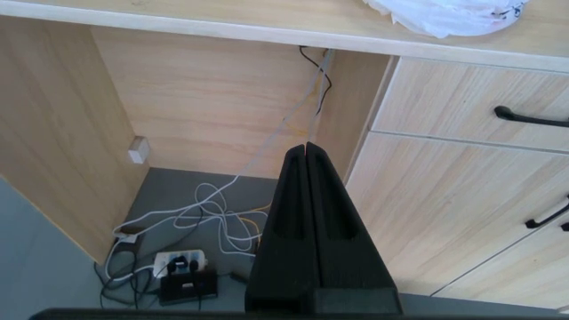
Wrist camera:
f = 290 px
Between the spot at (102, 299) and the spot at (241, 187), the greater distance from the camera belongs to the spot at (241, 187).
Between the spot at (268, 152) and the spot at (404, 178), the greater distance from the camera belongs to the spot at (268, 152).
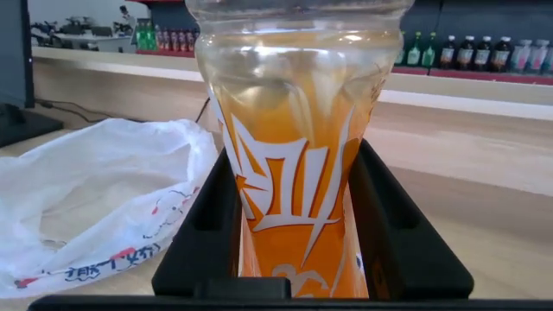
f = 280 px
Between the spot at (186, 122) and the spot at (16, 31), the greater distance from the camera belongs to the spot at (16, 31).
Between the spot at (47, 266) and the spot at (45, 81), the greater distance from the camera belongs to the spot at (45, 81).
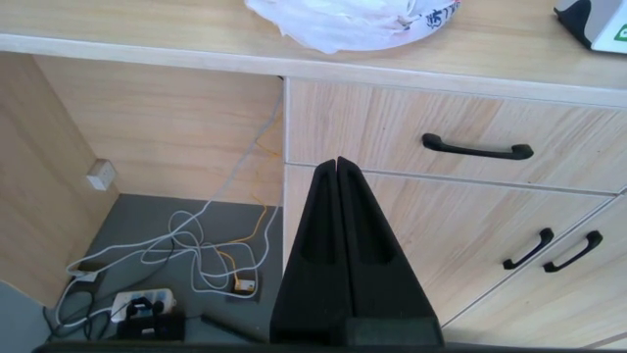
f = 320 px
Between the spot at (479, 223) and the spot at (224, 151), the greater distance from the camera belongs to the spot at (224, 151).
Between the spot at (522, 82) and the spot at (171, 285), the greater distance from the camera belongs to the spot at (171, 285).
